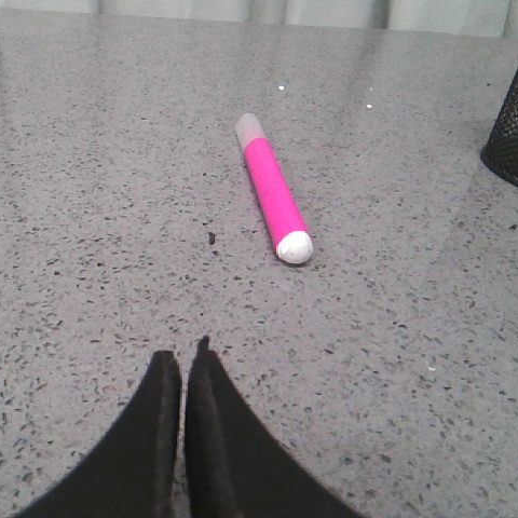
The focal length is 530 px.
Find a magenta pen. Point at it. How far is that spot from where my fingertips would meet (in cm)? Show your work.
Where the fingertips would meet: at (184, 388), depth ~ 11.6 cm
Magenta pen: at (272, 189), depth ~ 24.8 cm
Forward = object depth - fingertip depth = 24.8 - 11.6 = 13.2 cm
Right of the fingertips ~ 4.1 cm
Down from the fingertips ~ -5.6 cm
Distance = sqrt(forward**2 + right**2 + down**2) = sqrt(13.2**2 + 4.1**2 + (-5.6)**2) = 14.9 cm
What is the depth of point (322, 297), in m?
0.208
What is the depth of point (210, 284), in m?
0.210
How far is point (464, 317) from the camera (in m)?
0.203
